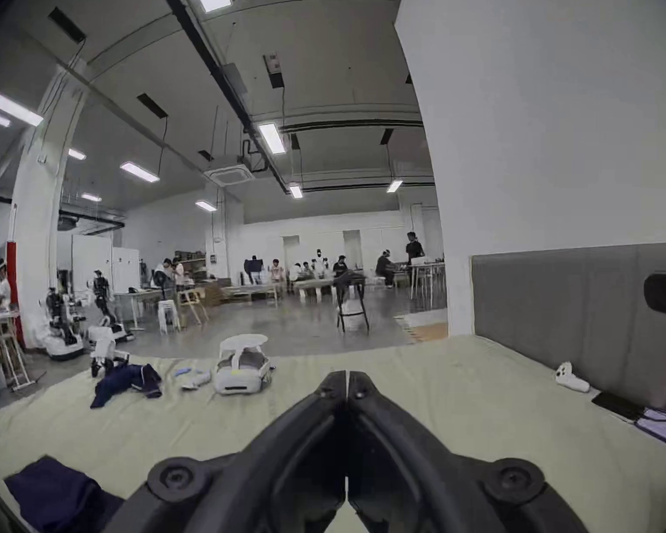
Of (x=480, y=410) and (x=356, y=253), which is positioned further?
(x=356, y=253)

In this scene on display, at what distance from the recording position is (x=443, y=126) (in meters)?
1.269

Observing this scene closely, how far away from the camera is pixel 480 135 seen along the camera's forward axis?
0.921 metres

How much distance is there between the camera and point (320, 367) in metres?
0.909

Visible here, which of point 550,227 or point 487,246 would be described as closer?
point 550,227

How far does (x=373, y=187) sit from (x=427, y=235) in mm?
2463

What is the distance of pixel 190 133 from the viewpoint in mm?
5761

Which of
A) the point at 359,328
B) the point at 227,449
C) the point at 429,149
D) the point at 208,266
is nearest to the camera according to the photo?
the point at 227,449

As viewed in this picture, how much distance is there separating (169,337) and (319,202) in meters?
6.331

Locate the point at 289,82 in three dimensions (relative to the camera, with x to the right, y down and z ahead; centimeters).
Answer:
(-108.5, -434.3, 478.4)

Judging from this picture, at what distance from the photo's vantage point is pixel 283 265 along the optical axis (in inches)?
310.46

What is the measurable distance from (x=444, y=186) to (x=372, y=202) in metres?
7.080

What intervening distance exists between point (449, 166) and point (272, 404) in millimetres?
1490

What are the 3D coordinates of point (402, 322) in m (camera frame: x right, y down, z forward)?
(0.960, 0.778, 3.297)

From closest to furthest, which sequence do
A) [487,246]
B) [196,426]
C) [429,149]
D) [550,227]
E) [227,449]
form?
1. [227,449]
2. [196,426]
3. [550,227]
4. [487,246]
5. [429,149]

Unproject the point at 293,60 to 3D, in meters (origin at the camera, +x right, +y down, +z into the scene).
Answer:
(-0.936, -4.467, 4.134)

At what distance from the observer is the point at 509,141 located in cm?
72.7

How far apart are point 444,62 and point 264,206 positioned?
786.8 centimetres

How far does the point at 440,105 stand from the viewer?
1238 millimetres

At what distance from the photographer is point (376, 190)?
834.6 centimetres

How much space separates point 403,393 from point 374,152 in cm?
907.8

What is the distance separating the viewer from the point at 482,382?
0.592m

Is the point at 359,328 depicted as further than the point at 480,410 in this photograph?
Yes
